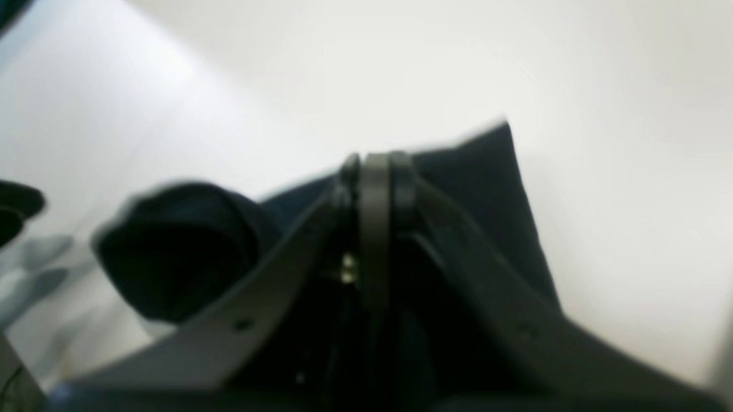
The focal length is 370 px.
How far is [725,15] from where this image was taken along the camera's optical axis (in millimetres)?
211

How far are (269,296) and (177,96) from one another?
324mm

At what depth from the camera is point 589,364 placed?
5.1cm

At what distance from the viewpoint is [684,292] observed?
180mm

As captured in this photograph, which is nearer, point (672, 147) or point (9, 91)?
point (672, 147)

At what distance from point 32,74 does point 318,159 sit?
37.3 cm

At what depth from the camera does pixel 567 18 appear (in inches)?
9.51

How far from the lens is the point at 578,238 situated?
7.95 inches

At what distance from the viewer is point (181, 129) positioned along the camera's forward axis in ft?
1.043

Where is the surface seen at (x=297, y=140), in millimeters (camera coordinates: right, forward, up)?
(-51, 278, 49)

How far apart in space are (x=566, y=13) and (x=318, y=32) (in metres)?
0.187

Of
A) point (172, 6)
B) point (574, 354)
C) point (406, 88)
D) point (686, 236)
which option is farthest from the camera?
point (172, 6)

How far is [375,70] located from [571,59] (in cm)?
13.4

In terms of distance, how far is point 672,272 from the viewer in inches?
7.24

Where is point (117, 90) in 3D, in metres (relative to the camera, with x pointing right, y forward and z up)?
(-0.237, 0.358, 0.111)

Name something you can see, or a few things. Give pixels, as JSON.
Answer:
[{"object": "T-shirt", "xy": [489, 179]}]

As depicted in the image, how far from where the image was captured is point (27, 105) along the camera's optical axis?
0.395 meters

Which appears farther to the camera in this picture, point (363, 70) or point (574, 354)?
point (363, 70)
